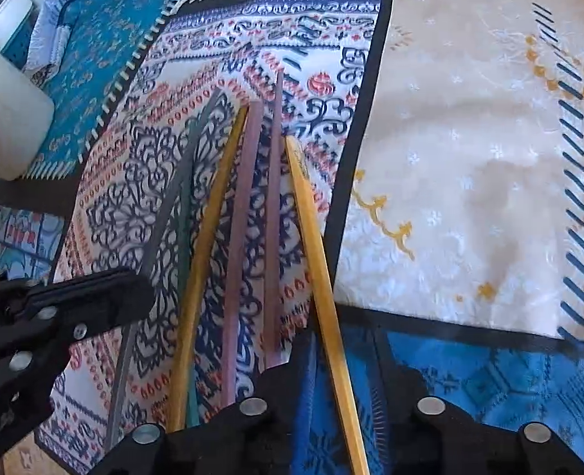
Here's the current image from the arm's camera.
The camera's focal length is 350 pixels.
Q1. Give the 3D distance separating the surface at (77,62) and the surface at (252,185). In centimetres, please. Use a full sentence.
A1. Between the surface at (77,62) and the surface at (252,185), the distance is 27.0 cm.

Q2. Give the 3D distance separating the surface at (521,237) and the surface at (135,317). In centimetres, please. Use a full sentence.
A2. Between the surface at (521,237) and the surface at (135,317), the distance is 15.5 cm.

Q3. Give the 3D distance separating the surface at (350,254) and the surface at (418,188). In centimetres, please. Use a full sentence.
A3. Between the surface at (350,254) and the surface at (418,188), the distance is 3.8 cm.

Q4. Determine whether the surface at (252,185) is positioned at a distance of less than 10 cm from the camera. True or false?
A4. false

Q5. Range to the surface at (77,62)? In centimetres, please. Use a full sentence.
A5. The camera is separated from the surface at (77,62) by 25.9 cm.

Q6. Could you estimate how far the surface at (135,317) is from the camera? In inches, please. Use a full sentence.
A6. The surface at (135,317) appears at a camera distance of 4.9 in.

